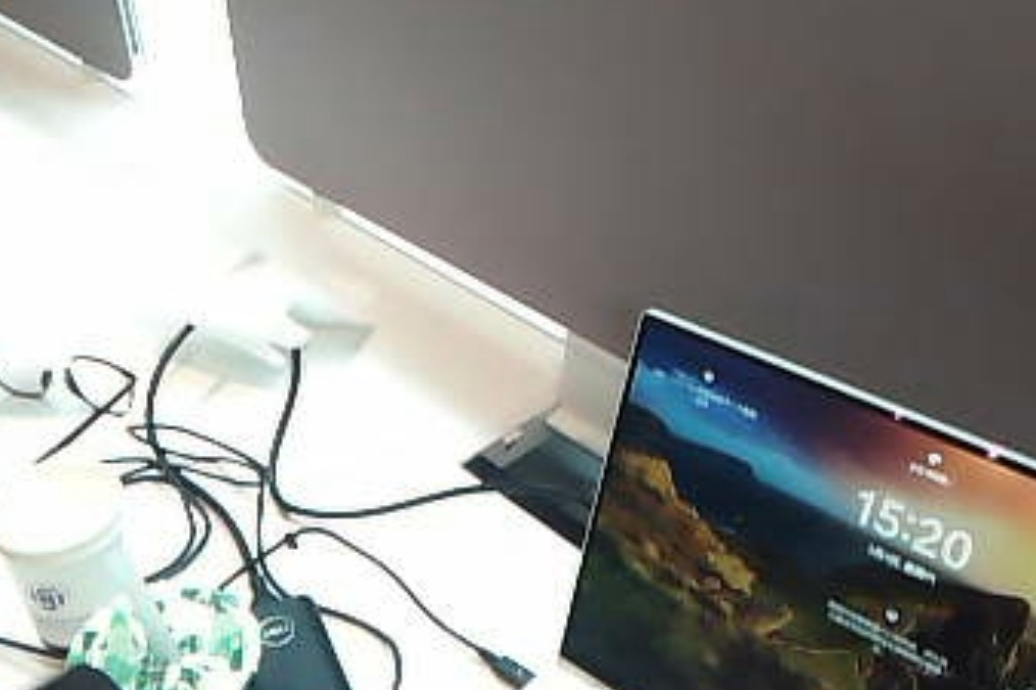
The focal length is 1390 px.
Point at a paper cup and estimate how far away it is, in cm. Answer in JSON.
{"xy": [56, 516], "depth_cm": 74.6}
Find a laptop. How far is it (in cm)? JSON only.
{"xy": [985, 667], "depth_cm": 58.3}
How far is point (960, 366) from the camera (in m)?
0.703
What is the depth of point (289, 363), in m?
0.992
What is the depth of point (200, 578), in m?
0.827
